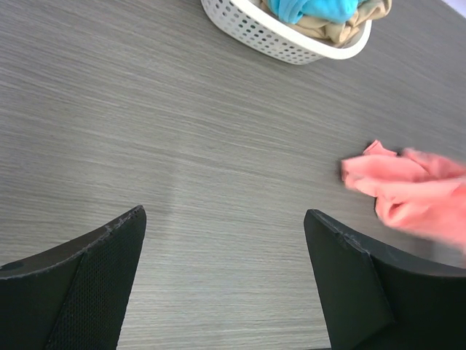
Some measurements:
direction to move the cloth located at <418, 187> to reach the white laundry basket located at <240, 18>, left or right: left
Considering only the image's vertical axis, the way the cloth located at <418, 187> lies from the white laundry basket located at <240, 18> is down.
